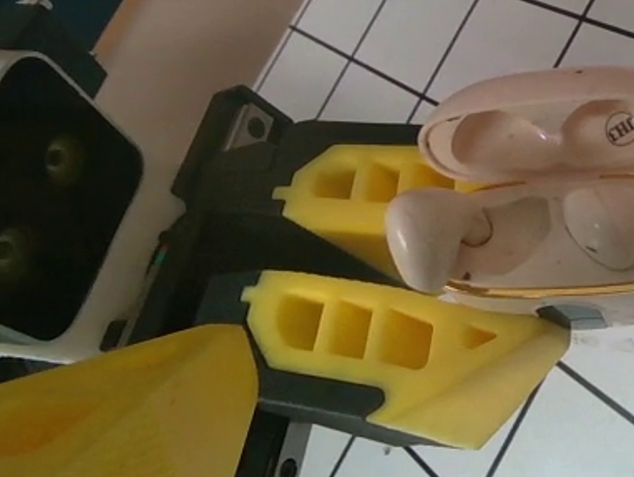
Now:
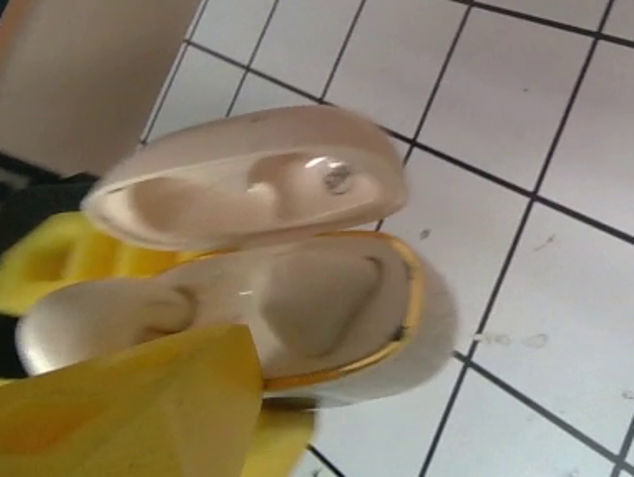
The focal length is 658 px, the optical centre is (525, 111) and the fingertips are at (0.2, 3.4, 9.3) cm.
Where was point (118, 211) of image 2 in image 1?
[441, 138]
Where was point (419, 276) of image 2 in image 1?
out of view
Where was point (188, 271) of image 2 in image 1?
[488, 196]
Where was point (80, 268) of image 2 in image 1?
[362, 192]
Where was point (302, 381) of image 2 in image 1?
[599, 291]
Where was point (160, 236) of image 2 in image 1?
[458, 167]
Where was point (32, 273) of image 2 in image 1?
[319, 191]
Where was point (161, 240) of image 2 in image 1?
[457, 170]
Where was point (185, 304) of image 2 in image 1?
[487, 224]
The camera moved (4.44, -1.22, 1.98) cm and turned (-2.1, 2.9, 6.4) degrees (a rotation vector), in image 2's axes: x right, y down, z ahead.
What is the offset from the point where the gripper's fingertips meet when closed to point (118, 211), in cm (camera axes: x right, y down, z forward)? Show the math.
Match in image 1: (441, 138)
Lens distortion: small
Corrected for the turn = (441, 138) rotated by (2.1, -2.9, -6.4) degrees = (409, 125)
Shift in x = 409 - 118 = 291 px
Pixels from centre = 409 - 525 = -116 px
Depth = (focal length * move right - pixels from centre * move ahead) / shift = (658 * 4.44 - (-116) * 1.98) / 291 = (2921.52 - (-229.68)) / 291 = 3151.2 / 291 = 10.8 cm
Right of the camera = (x - centre x) * depth / focal length = (118 - 525) * 10.8 / 658 = -6.7 cm
Down from the camera = (y - centre y) * depth / focal length = (211 - 111) * 10.8 / 658 = 1.6 cm
Offset = (right, down, depth) - fingertips = (-6.7, 1.6, 10.8) - (0.2, 3.4, 9.3) = (-6.9, -1.8, 1.5) cm
Between the fingers? no
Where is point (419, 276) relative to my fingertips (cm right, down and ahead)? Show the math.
Match in image 1: out of view, so can't triangulate
Estimated depth: about 9.8 cm
Right of the camera = (x - centre x) * depth / focal length = (419 - 525) * 9.8 / 658 = -1.6 cm
Down from the camera = (y - centre y) * depth / focal length = (276 - 111) * 9.8 / 658 = 2.5 cm
Offset = (right, down, depth) - fingertips = (-1.6, 2.5, 9.8) - (0.2, 3.4, 9.3) = (-1.8, -0.9, 0.5) cm
Between the fingers? maybe
